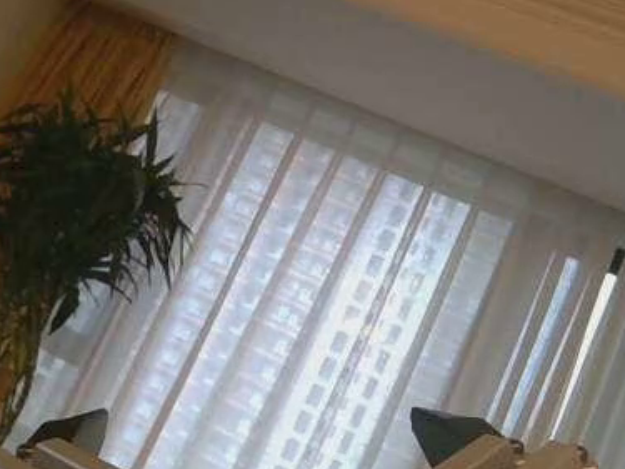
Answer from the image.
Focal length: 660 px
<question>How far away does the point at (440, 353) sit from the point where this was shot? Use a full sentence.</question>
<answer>In camera coordinates, the point at (440, 353) has a depth of 2.525 metres.</answer>
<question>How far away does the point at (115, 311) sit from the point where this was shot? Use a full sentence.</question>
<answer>In camera coordinates, the point at (115, 311) has a depth of 2.525 metres.</answer>
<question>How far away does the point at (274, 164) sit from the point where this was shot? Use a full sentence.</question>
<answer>In camera coordinates, the point at (274, 164) has a depth of 2.688 metres.</answer>
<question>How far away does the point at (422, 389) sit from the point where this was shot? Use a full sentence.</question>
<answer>In camera coordinates, the point at (422, 389) has a depth of 2.486 metres.</answer>
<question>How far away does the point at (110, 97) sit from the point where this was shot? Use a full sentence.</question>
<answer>In camera coordinates, the point at (110, 97) has a depth of 2.568 metres.</answer>
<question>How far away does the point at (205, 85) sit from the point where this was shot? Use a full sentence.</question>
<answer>In camera coordinates, the point at (205, 85) has a depth of 2.779 metres.</answer>
